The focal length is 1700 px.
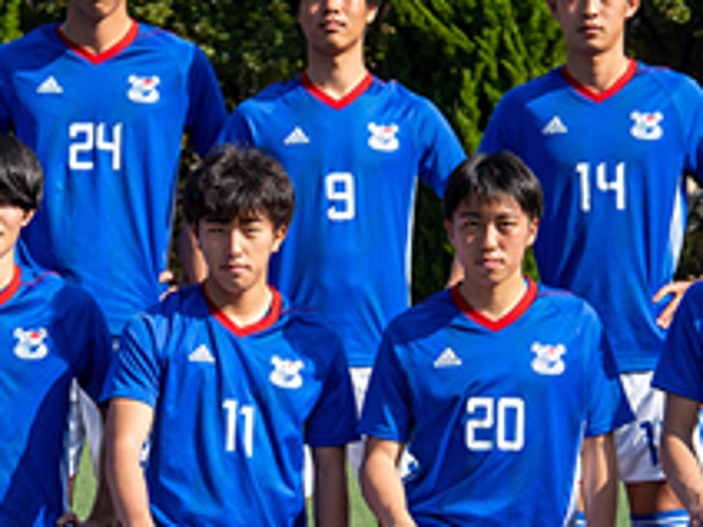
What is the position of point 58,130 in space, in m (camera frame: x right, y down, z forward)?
(-0.82, -0.37, 4.73)

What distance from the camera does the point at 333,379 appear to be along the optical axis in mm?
4162

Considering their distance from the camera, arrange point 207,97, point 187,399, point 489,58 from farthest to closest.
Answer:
point 489,58, point 207,97, point 187,399

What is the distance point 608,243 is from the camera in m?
4.75

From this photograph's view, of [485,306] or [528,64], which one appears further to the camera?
[528,64]

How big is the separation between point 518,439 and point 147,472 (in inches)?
35.7

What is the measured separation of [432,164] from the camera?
483cm

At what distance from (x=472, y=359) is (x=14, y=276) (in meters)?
1.15

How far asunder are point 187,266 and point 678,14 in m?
19.0

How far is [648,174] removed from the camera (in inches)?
189

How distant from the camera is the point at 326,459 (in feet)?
13.6

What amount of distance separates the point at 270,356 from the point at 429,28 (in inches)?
584

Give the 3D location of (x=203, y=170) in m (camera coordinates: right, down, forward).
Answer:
(-0.35, -0.22, 4.06)

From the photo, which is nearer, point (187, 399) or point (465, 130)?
point (187, 399)

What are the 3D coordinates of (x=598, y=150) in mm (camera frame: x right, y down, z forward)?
(678, -309, 4779)

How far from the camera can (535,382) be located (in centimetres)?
412

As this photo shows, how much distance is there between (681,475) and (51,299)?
158cm

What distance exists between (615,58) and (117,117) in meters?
1.40

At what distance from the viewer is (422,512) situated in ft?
13.6

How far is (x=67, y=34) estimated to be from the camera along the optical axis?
4838 mm

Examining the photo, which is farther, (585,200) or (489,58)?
(489,58)

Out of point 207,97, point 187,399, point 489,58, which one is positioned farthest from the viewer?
point 489,58

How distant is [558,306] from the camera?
423 cm
